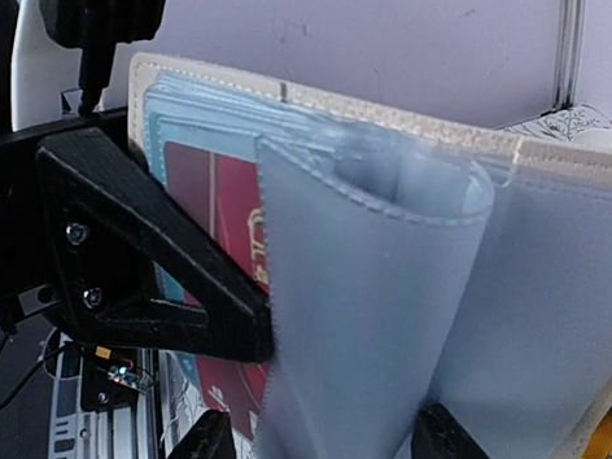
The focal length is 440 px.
Q1. If I drag the red credit card @ (226, 231) straight away from the curled pale blue leaf, which way does it move in the image, right or left?
A1. left

Q2. Which side of the red credit card @ (226, 231) is the inner side, facing the curled pale blue leaf, in the image, right or left?
A2. right

